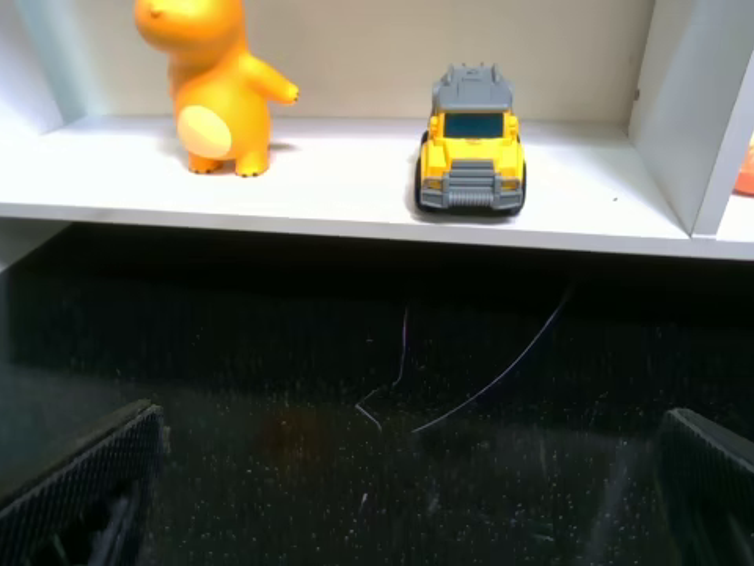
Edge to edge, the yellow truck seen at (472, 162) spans 5.2 centimeters.
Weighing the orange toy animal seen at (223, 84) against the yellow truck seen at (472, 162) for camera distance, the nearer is the yellow truck.
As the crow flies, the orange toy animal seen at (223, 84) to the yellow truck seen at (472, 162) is 17.2 centimeters.
